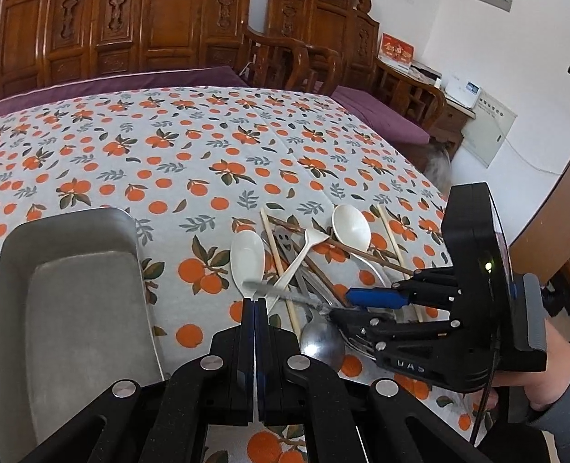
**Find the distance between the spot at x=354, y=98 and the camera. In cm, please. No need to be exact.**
118

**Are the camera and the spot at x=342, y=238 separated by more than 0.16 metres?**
Yes.

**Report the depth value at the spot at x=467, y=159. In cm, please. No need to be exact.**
156

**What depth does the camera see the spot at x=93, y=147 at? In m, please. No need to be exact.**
0.33

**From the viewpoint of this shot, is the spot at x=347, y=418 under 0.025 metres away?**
No.

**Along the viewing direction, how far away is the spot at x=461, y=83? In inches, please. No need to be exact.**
55

